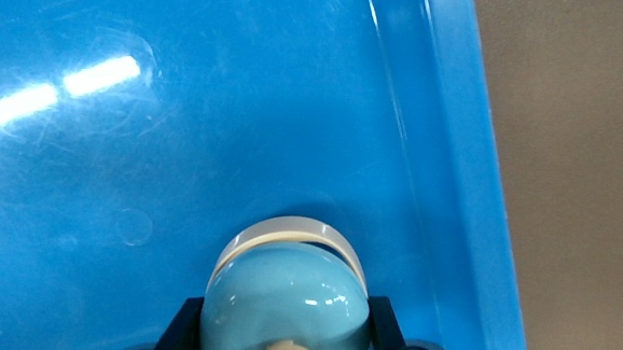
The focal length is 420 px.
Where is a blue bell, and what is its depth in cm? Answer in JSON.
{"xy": [285, 334], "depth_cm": 12.2}
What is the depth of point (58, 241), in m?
0.17
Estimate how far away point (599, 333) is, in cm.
18.6
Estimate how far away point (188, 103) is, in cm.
15.9
